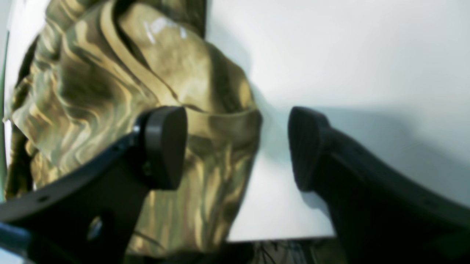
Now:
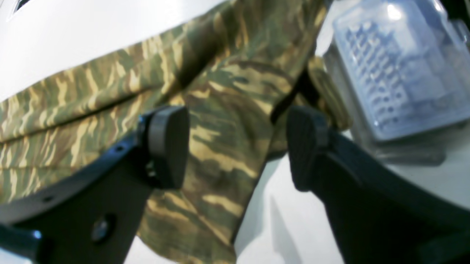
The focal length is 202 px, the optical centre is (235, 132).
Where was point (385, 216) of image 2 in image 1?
on the gripper
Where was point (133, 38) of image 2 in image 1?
out of view
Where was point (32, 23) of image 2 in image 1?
out of view
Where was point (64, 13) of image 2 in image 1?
out of view
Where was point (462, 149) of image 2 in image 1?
out of view
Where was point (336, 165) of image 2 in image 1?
on the gripper
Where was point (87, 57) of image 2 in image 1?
out of view
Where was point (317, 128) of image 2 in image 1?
on the gripper
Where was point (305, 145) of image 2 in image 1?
on the gripper
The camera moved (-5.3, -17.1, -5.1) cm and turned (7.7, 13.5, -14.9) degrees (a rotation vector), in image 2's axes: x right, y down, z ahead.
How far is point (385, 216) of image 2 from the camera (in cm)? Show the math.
Same point in image 1: it moves with the camera, so can't triangulate
Depth by eye ≈ 5.2 cm
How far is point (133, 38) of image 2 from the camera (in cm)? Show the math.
Same point in image 1: out of view, so can't triangulate
Depth by eye ≈ 31.0 cm
